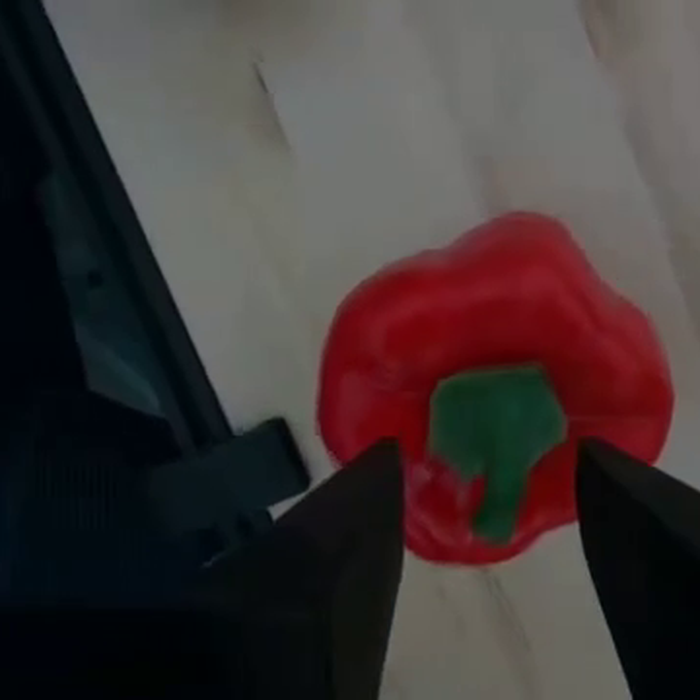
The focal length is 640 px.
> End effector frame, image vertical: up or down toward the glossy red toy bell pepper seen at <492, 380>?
up
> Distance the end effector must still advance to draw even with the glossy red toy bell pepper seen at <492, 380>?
1.0 centimetres
